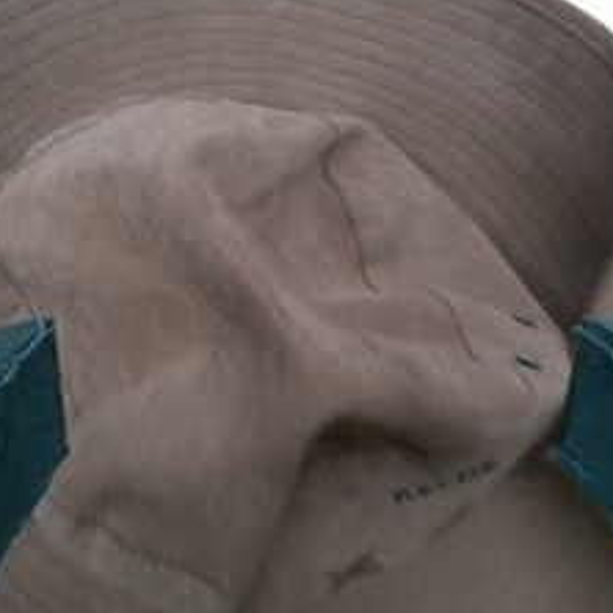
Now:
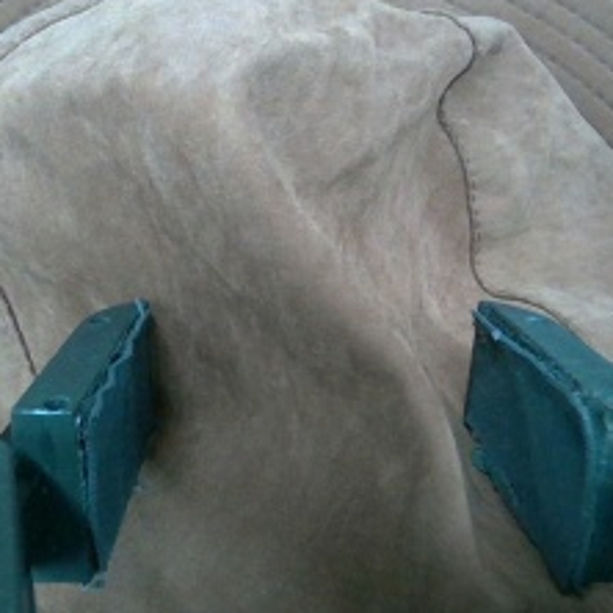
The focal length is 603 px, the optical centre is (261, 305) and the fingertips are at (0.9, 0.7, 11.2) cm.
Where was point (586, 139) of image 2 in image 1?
[432, 193]
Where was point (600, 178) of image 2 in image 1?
[446, 219]
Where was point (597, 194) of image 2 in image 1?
[446, 230]
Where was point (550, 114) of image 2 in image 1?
[403, 176]
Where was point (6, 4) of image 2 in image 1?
[20, 124]
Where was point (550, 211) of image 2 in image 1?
[414, 240]
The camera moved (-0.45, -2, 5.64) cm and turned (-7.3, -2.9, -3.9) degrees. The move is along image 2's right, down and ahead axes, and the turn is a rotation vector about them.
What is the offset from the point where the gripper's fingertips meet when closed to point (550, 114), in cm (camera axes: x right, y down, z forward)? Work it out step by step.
Same point in image 1: (403, 176)
Lens distortion: small
Corrected for the turn = (403, 176) rotated by (7.3, 2.9, 3.9) degrees = (453, 102)
Shift in x = 453 - 550 = -97 px
Pixels from centre = 453 - 261 = 192 px
Depth = (focal length × move right - pixels from centre × move ahead) / shift = (603 × (-0.45) - 192 × 5.64) / (-97) = (-271.35 - 1082.88) / (-97) = -1354.23 / (-97) = 14.0 cm
Right of the camera = (x - centre x) × depth / focal length = (550 - 261) × 14.0 / 603 = 6.7 cm
Down from the camera = (y - centre y) × depth / focal length = (114 - 305) × 14.0 / 603 = -4.4 cm
From the fingertips = (right, down, depth) - fingertips = (6.7, -4.4, 14.0) - (0.9, 0.7, 11.2) = (5.8, -5.1, 2.8) cm
Between the fingers? no
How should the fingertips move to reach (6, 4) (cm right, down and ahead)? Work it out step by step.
Same point in image 1: (20, 124)
Lens distortion: small
Corrected for the turn = (20, 124) rotated by (7.3, 2.9, 3.9) degrees = (60, 25)
Shift in x = 60 - 6 = 54 px
Pixels from centre = 60 - 261 = -201 px
Depth = (focal length × move right - pixels from centre × move ahead) / shift = (603 × (-0.45) - (-201) × 5.64) / 54 = (-271.35 - (-1133.64)) / 54 = 862.29 / 54 = 16.0 cm
Right of the camera = (x - centre x) × depth / focal length = (6 - 261) × 16.0 / 603 = -6.8 cm
Down from the camera = (y - centre y) × depth / focal length = (4 - 305) × 16.0 / 603 = -8.0 cm
From the fingertips = (right, down, depth) - fingertips = (-6.8, -8.0, 16.0) - (0.9, 0.7, 11.2) = (-7.7, -8.7, 4.8) cm
Between the fingers? no
